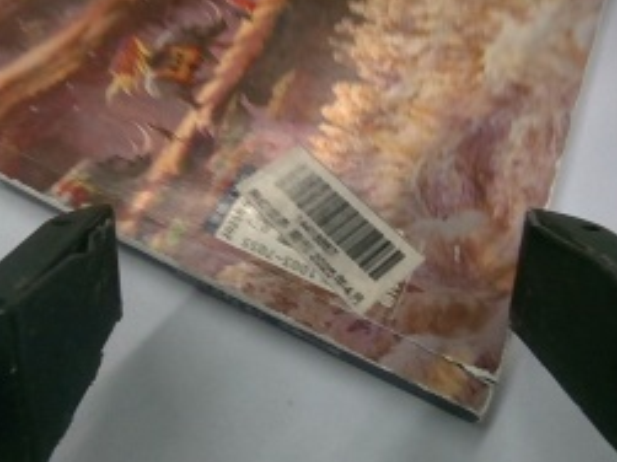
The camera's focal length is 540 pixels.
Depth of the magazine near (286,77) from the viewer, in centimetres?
13.9
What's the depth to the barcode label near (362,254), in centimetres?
11.3
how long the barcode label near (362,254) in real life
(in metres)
0.038
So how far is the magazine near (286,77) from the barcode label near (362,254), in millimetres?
53
